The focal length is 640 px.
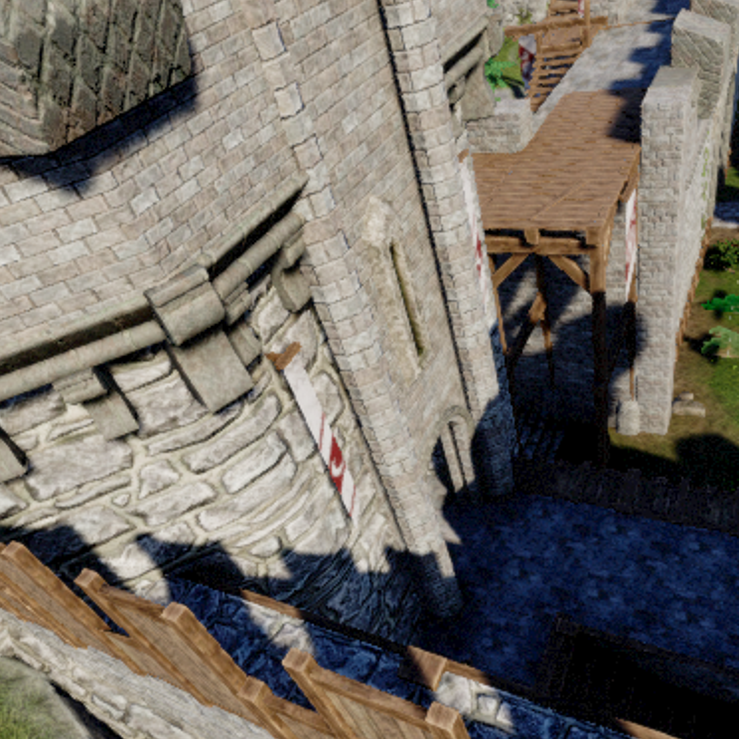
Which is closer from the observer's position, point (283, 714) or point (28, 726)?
point (283, 714)

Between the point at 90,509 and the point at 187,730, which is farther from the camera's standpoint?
the point at 187,730

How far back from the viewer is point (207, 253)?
545cm

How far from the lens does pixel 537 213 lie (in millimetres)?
14097

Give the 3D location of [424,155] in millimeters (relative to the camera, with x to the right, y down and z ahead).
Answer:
(789, -2876, 8858)

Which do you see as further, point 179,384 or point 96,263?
point 179,384

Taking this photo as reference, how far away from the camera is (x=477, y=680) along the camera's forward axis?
554cm

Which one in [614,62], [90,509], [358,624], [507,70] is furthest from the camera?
[507,70]

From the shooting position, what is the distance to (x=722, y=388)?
21.6 m

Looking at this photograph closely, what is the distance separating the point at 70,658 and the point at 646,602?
29.9 ft

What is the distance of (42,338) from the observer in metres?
5.12

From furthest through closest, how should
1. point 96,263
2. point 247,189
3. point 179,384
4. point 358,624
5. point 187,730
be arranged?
point 358,624 > point 187,730 > point 179,384 > point 247,189 > point 96,263

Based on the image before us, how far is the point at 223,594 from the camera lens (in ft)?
23.1

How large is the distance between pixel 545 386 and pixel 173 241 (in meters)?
18.5

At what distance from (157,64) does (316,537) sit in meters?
5.60

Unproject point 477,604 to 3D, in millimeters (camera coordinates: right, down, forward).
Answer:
(2056, 4429, 11474)

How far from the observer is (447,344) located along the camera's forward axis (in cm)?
1080

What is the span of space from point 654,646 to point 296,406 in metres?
7.32

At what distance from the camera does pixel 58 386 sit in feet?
18.0

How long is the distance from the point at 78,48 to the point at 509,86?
42.0 m

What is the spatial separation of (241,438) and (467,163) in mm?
6449

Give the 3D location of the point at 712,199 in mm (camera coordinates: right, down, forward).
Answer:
(15553, -7596, 28043)

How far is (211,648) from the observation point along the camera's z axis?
15.6 ft
